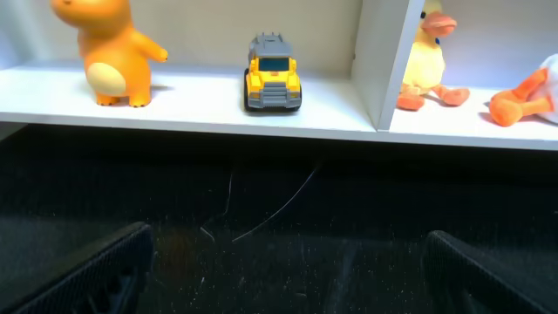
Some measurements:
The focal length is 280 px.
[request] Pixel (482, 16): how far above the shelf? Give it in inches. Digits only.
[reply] 3.5
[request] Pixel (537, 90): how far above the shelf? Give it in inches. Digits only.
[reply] 1.3
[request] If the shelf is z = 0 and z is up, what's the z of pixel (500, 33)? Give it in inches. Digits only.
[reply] 2.7
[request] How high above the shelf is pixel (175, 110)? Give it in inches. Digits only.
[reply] 0.0
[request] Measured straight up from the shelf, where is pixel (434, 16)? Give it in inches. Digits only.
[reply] 3.7
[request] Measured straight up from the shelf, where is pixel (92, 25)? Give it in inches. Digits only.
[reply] 3.5
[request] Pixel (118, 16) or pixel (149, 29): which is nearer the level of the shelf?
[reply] pixel (149, 29)
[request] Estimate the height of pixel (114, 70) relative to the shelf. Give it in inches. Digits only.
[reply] 1.8
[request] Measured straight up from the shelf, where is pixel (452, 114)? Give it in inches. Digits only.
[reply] 0.0
